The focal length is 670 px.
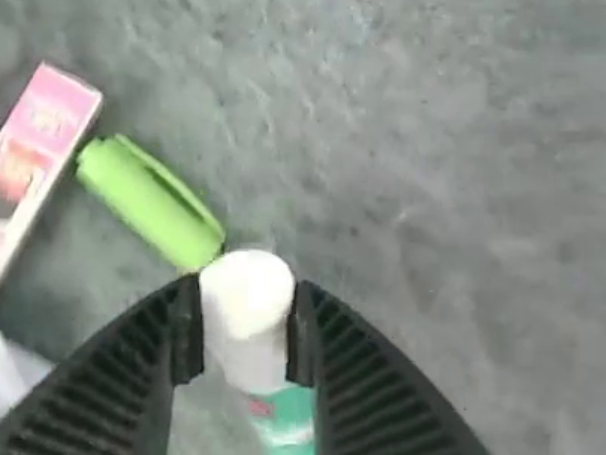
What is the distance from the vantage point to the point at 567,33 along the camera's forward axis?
7.74 inches

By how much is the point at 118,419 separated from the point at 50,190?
78mm

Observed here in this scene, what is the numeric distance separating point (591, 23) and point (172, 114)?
125 millimetres

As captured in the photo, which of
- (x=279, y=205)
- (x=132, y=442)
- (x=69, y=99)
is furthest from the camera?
(x=279, y=205)

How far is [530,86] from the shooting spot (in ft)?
0.639

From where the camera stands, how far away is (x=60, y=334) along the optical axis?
0.174 metres

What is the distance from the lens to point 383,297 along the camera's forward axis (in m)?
0.190

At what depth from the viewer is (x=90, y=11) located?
17.1cm

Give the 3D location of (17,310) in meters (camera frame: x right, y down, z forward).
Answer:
(-0.073, 0.021, 0.172)

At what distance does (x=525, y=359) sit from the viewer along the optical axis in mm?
199

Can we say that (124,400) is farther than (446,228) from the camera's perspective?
No

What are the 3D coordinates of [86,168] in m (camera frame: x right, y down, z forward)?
(-0.053, -0.014, 0.163)

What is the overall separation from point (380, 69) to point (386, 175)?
0.030 meters

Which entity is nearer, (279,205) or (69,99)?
(69,99)

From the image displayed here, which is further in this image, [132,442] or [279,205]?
[279,205]

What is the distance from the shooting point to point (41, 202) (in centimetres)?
15.5

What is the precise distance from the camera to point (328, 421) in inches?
3.89

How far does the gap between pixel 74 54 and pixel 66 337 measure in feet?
0.239

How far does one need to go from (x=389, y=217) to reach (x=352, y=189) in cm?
1.3

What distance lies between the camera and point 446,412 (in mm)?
98

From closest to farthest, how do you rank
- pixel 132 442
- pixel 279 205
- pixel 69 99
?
pixel 132 442 → pixel 69 99 → pixel 279 205

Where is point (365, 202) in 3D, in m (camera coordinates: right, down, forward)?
(0.017, -0.007, 0.187)

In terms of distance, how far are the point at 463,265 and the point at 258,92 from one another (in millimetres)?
76
